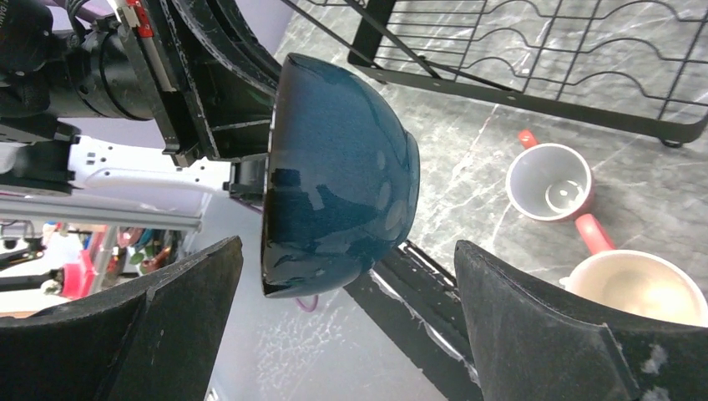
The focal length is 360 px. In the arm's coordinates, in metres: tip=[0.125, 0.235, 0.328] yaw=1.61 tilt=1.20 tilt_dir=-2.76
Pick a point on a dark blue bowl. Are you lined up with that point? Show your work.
Dark blue bowl: pixel (340, 200)
Going straight down, the gripper lands at: (359, 245)
Gap right in the image ≈ 0.006 m (measured in the arm's xy plane; from this camera angle, the point appears left of the landing spot)
Gap up in the image ≈ 0.016 m
Image right, in the arm's axes = (cos(yaw), sin(yaw)) = (cos(1.61), sin(1.61)) = (-0.039, 0.999)
Image up, in the arm's axes = (-sin(yaw), cos(yaw)) = (-0.999, -0.039)
Move = gap right × image right + gap up × image up = 0.006 × (-0.039, 0.999) + 0.016 × (-0.999, -0.039) = (-0.016, 0.005) m
New position = tip + move = (0.125, 0.235) + (-0.016, 0.005) = (0.109, 0.240) m
Distance to move = √((-0.016)² + 0.005²) = 0.017 m
Lined up (within 0.02 m)? 0.017 < 0.02, so yes
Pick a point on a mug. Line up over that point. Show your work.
Mug: pixel (549, 175)
Going straight down, the gripper lands at: (359, 245)
Gap right in the image ≈ 0.015 m
Gap up in the image ≈ 0.087 m
Image right, in the arm's axes = (cos(yaw), sin(yaw)) = (cos(1.61), sin(1.61)) = (-0.039, 0.999)
Image up, in the arm's axes = (-sin(yaw), cos(yaw)) = (-0.999, -0.039)
Move = gap right × image right + gap up × image up = 0.015 × (-0.039, 0.999) + 0.087 × (-0.999, -0.039) = (-0.087, 0.012) m
New position = tip + move = (0.125, 0.235) + (-0.087, 0.012) = (0.038, 0.247) m
Distance to move = √((-0.087)² + 0.012²) = 0.088 m
Lined up already (within 0.02 m)? 0.088 ≥ 0.02, so no
